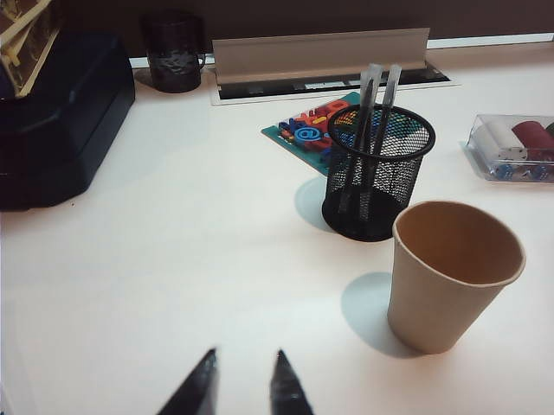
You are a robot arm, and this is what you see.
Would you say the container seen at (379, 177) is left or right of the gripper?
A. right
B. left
A.
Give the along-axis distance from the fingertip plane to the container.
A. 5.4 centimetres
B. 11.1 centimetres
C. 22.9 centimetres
C.
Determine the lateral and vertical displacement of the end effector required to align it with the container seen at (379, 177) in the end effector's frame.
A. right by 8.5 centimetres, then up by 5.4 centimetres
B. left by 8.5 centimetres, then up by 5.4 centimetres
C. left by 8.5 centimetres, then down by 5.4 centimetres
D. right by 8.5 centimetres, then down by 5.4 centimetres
D.
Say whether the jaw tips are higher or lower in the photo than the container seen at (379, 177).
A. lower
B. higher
A.
